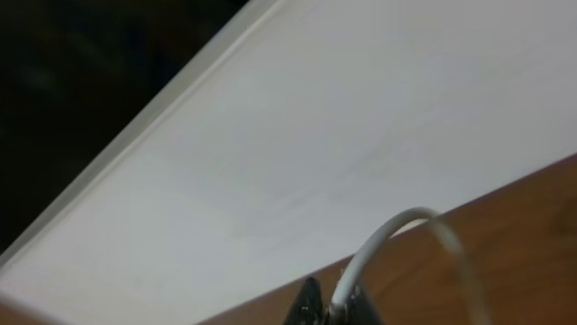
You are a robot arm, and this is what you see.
[INFO] proximity winner the spot at pixel [514, 216] vs the spot at pixel [544, 314]: spot at pixel [544, 314]
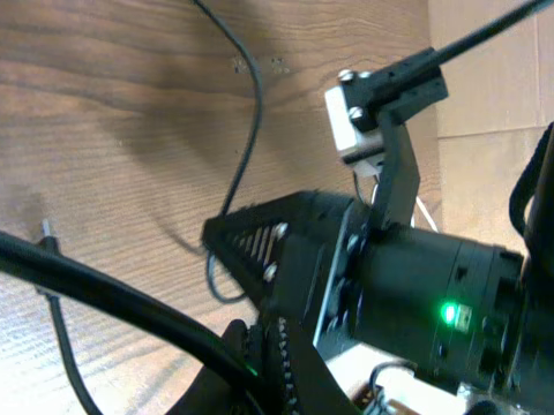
[INFO] proximity winner the spot at pixel [270, 168] vs the spot at pixel [483, 382]: spot at pixel [483, 382]
